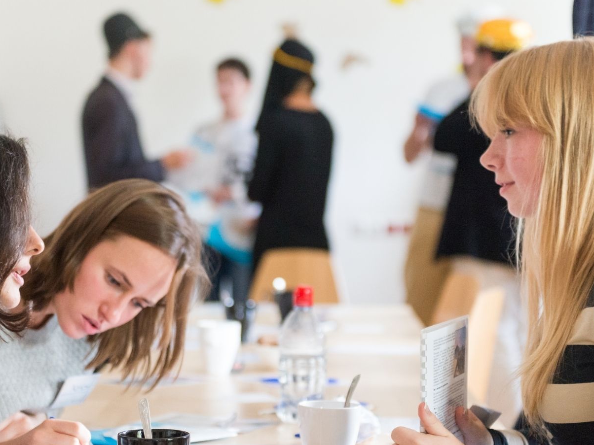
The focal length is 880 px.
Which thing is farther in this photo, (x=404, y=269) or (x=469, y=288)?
(x=404, y=269)

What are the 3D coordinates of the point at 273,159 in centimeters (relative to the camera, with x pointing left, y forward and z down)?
(10, 382, -27)

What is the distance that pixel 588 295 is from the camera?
3.30ft

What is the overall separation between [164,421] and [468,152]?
2.14 meters

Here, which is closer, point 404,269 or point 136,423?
point 136,423

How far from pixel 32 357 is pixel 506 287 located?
6.73 ft

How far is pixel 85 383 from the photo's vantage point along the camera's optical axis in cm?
145

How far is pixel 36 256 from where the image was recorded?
153cm

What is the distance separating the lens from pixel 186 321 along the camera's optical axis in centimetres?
168

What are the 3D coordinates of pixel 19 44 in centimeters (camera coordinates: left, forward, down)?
(152, 481, -98)

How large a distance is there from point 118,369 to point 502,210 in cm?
183

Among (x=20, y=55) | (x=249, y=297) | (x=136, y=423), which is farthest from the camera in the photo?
(x=20, y=55)

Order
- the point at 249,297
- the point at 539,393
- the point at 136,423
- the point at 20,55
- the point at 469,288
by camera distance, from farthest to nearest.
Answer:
1. the point at 20,55
2. the point at 249,297
3. the point at 469,288
4. the point at 136,423
5. the point at 539,393

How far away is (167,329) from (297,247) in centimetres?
222

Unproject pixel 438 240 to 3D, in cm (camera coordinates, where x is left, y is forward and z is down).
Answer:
(-57, 357, 7)

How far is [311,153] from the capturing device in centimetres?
382

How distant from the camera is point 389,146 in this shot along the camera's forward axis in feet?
16.0

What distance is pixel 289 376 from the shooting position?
60.8 inches

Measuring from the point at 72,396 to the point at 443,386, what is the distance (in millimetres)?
702

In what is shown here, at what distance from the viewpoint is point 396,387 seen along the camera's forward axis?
165cm

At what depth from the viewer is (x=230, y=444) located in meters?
1.22

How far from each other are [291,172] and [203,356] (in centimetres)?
208
